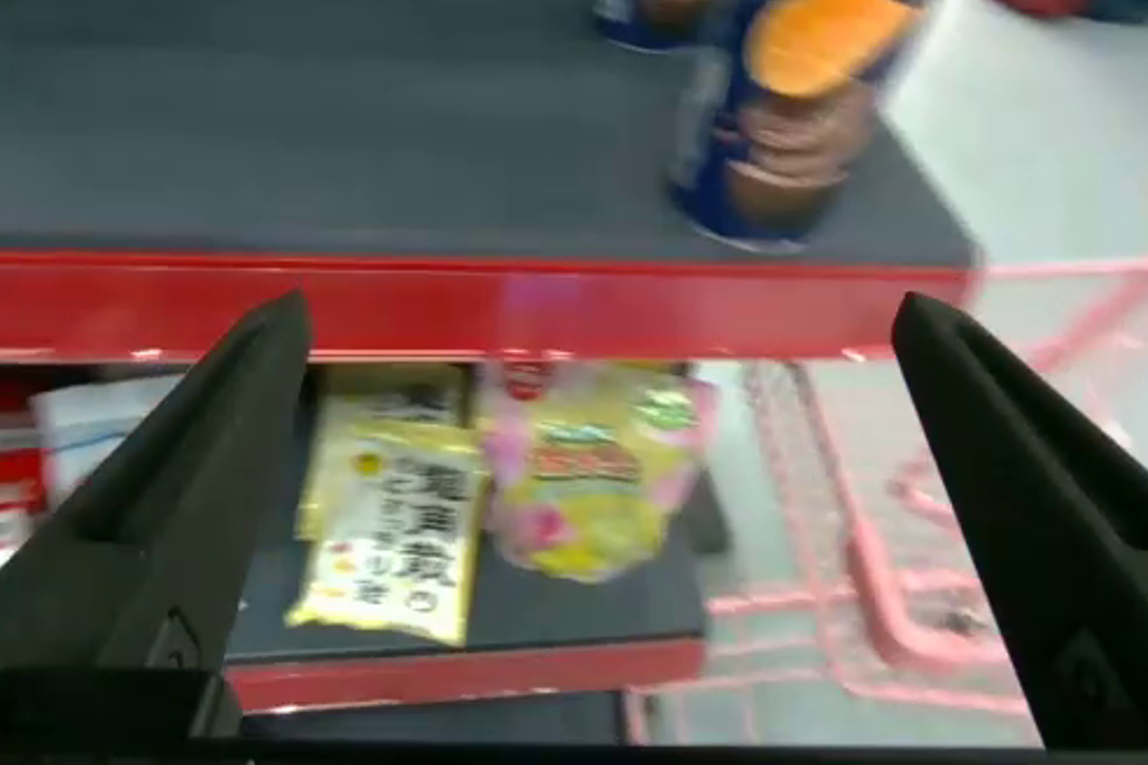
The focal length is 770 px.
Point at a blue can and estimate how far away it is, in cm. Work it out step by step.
Pixel: (817, 10)
Endpoints: (707, 30), (876, 97)
Size in the image = sqrt((876 - 707)**2 + (97 - 30)**2) = 182 px
True size ~ 6.0 cm
Distance = focal length * true size / size in the image = 770 * 6.0 / 182 = 25.4 cm
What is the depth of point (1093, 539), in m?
0.078
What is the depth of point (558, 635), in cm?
61.3
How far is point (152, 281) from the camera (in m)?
0.266
